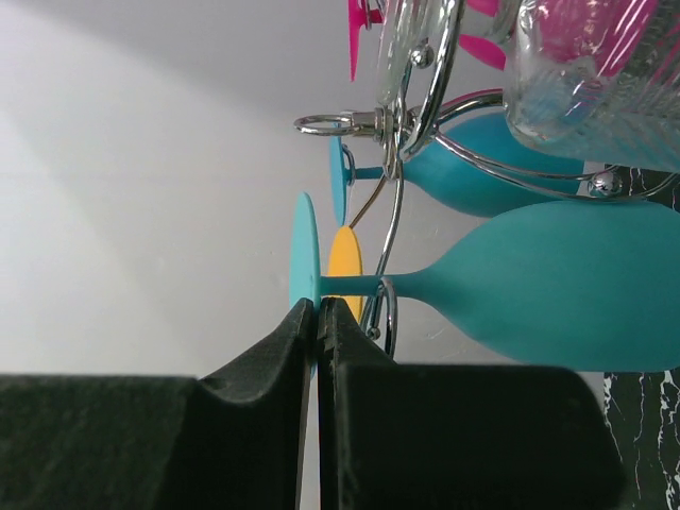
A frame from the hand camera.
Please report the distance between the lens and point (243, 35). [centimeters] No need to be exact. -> 55 cm.
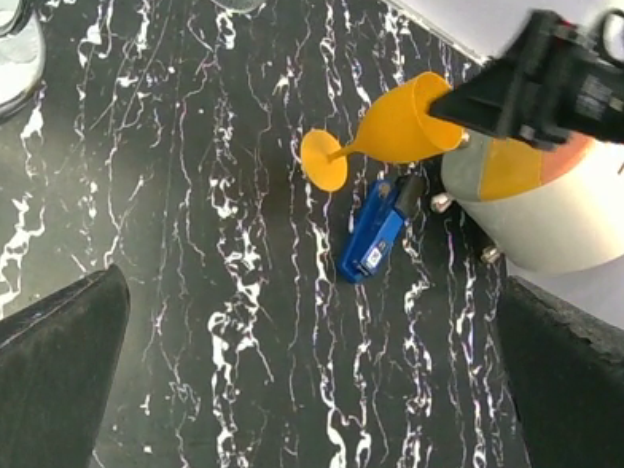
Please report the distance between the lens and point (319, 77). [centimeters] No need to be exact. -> 76 cm.
